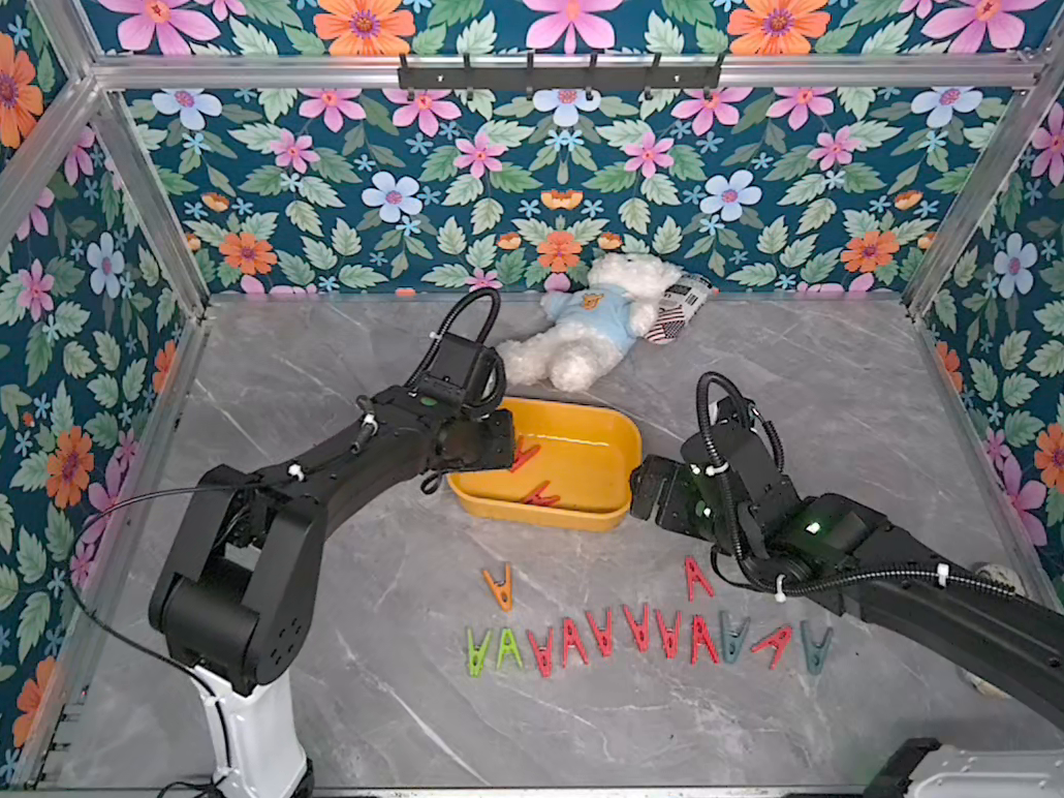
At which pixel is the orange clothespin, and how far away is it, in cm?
(501, 587), 90.9 cm
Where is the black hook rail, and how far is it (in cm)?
(469, 79), 94.1 cm
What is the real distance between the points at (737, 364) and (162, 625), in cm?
87.0
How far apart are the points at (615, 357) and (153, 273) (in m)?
0.711
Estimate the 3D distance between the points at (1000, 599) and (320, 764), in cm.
66.8
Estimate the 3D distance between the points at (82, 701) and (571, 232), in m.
0.879
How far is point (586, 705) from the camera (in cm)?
83.7
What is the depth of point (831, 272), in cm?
122.8
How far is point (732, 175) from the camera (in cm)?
109.4
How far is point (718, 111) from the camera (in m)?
1.017
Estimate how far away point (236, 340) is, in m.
1.179
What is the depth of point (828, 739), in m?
0.816
